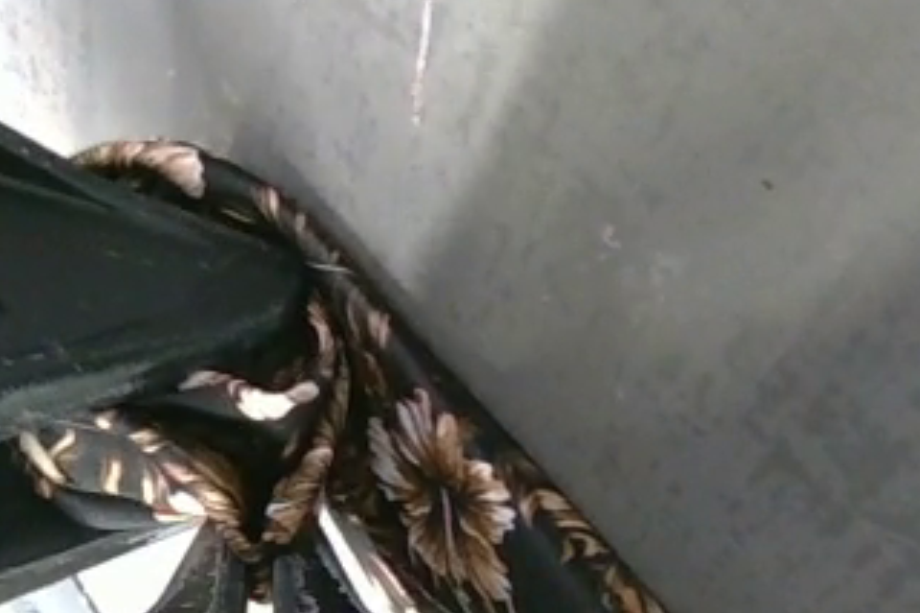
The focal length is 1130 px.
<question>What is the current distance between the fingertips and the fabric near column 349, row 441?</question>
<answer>0.021 m.</answer>
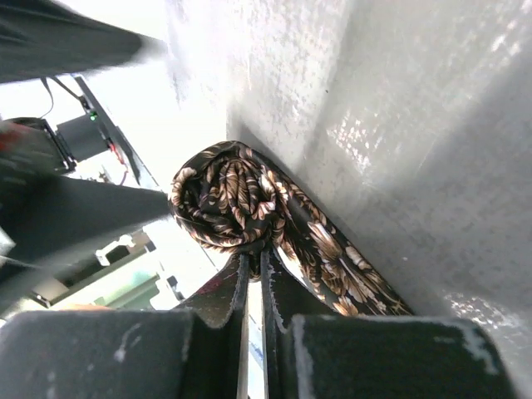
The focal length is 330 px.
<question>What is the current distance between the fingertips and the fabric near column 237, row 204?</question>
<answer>0.027 m.</answer>
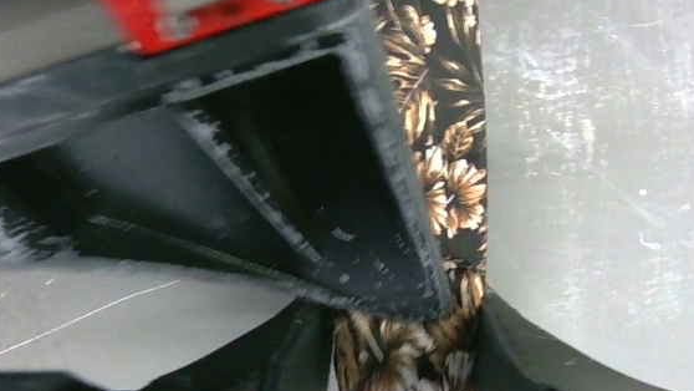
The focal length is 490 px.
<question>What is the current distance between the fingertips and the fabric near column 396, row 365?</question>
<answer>0.033 m.</answer>
